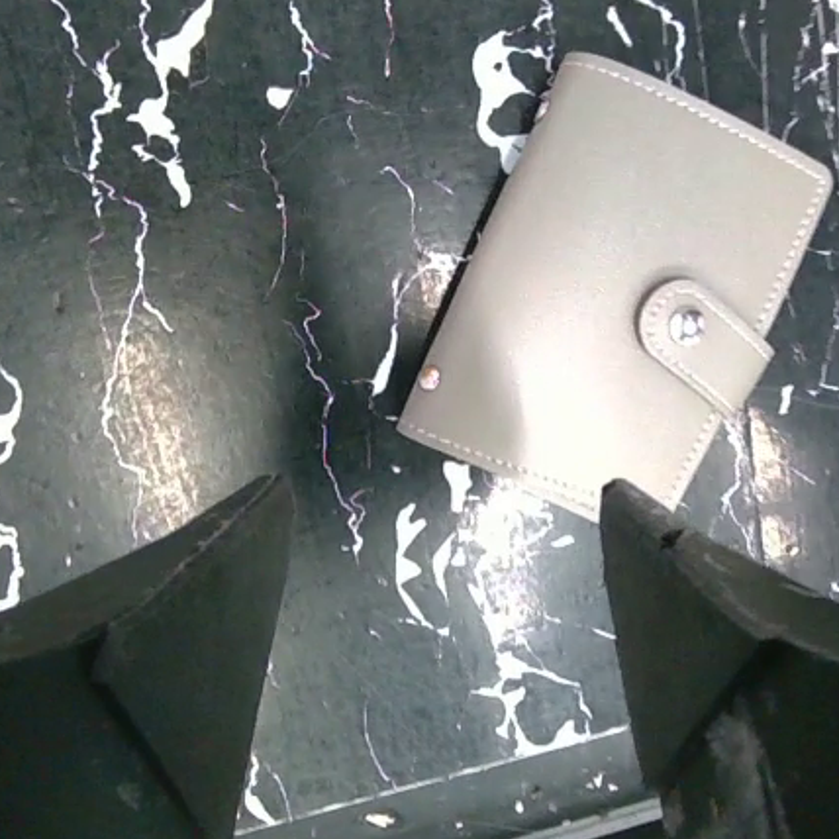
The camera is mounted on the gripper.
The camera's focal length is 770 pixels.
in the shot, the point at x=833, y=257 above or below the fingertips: Above.
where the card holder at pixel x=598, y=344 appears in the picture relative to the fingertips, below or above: Above.
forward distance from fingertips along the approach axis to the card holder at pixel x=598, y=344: 2 in.
